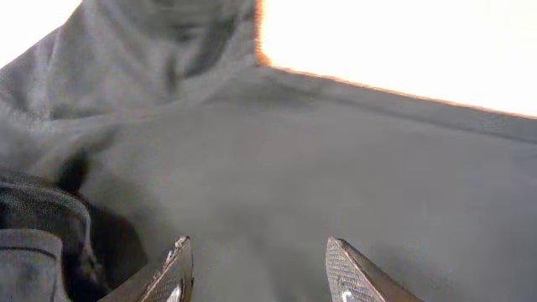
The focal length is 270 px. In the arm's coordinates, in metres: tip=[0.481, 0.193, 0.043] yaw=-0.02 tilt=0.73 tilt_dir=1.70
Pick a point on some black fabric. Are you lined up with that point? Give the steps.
Black fabric: pixel (260, 159)
Going straight down, the gripper lands at: (278, 243)
Gap right in the image ≈ -0.010 m
Gap up in the image ≈ 0.045 m
Image right, in the arm's axes = (cos(yaw), sin(yaw)) = (cos(-0.02), sin(-0.02)) = (1.000, -0.020)
Image up, in the arm's axes = (-sin(yaw), cos(yaw)) = (0.020, 1.000)
Move = gap right · image right + gap up · image up = -0.010 · (1.000, -0.020) + 0.045 · (0.020, 1.000) = (-0.009, 0.045) m
Target = tip + move = (0.481, 0.193) + (-0.009, 0.045) = (0.472, 0.238) m
Distance to move = √((-0.009)² + 0.045²) = 0.046 m
Lined up (within 0.02 m)? 0.046 ≥ 0.02, so no
